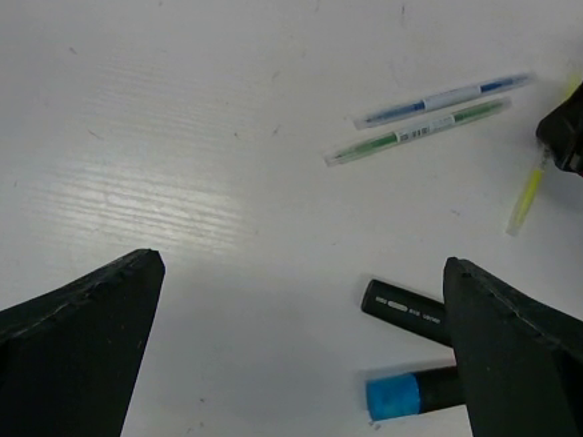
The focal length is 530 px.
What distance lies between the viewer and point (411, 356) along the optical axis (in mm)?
366

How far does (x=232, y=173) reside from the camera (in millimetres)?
354

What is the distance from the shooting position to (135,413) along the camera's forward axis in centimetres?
33.4

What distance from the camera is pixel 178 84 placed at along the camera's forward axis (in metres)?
0.35

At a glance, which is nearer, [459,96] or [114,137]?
[114,137]

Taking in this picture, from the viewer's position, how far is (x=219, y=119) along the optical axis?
1.164 ft

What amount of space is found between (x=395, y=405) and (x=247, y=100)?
0.23 metres

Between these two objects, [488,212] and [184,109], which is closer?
[184,109]

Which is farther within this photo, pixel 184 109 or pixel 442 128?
pixel 442 128

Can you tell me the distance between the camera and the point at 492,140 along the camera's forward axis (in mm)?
389

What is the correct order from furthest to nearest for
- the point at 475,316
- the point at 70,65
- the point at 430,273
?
the point at 430,273 > the point at 70,65 > the point at 475,316

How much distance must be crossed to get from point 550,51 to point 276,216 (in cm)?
25.8

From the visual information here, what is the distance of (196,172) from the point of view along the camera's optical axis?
0.35 m

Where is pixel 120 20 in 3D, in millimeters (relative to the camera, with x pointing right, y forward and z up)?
(-113, 349, 131)

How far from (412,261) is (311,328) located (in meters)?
0.09

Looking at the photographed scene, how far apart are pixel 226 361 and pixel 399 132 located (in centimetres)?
19.9

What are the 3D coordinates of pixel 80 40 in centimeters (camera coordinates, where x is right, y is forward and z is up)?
(-13.7, 34.4, 11.6)

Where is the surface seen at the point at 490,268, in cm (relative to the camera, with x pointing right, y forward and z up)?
(14.8, 38.1, -3.7)

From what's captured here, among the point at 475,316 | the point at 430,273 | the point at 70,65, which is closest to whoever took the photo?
the point at 475,316

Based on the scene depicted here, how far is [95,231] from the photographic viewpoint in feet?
1.11

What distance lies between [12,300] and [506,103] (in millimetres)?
368

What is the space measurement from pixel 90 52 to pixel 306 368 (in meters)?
0.25

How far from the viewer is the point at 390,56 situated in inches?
14.93
